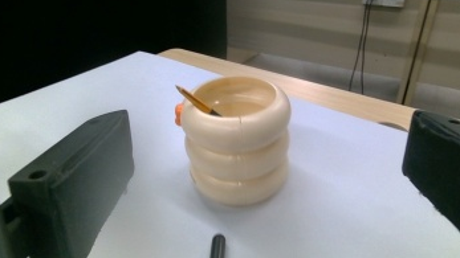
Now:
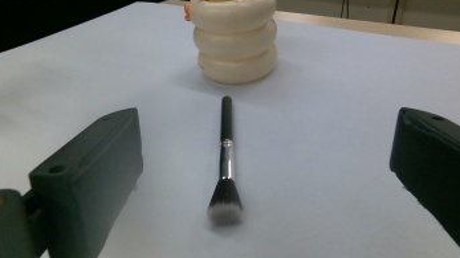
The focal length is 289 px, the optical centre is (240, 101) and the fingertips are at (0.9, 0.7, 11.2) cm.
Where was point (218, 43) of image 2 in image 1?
[213, 160]
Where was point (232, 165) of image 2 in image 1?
out of view
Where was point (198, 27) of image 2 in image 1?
[189, 138]
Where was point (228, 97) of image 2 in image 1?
[221, 235]
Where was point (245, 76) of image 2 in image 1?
[247, 198]
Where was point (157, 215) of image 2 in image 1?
out of view
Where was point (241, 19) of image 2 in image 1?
[245, 138]
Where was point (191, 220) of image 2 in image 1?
out of view
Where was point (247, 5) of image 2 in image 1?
[252, 121]
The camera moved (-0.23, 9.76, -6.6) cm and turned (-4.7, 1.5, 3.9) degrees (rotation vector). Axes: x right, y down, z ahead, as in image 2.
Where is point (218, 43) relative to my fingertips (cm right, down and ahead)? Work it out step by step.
Same point in image 1: (213, 160)
Lens distortion: small
Without the rotation = (213, 160) rotated by (4.7, -1.5, -3.9) degrees = (209, 138)
Shift in y = 138 - 43 = 95 px
Pixels from centre = 138 - 101 = 37 px
Depth = (focal length * move down - pixels from centre * move ahead) / shift = (289 * 9.76 - 37 * (-6.6)) / 95 = (2820.64 - (-244.2)) / 95 = 3064.84 / 95 = 32.3 cm
Right of the camera = (x - centre x) * depth / focal length = (218 - 240) * 32.3 / 289 = -2.5 cm
Down from the camera = (y - centre y) * depth / focal length = (43 - 101) * 32.3 / 289 = -6.5 cm
From the fingertips = (right, down, depth) - fingertips = (-2.5, -6.5, 32.3) - (0.9, 0.7, 11.2) = (-3.4, -7.2, 21.1) cm
Is that point where the fingertips would close? no
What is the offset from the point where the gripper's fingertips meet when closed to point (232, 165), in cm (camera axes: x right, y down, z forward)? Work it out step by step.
Same point in image 1: out of view, so can't triangulate
Estimated depth ≈ 23.3 cm
Right of the camera = (x - centre x) * depth / focal length = (232 - 240) * 23.3 / 289 = -0.6 cm
Down from the camera = (y - centre y) * depth / focal length = (165 - 101) * 23.3 / 289 = 5.2 cm
From the fingertips = (right, down, depth) - fingertips = (-0.6, 5.2, 23.3) - (0.9, 0.7, 11.2) = (-1.5, 4.5, 12.1) cm
Is that point where the fingertips would close? no
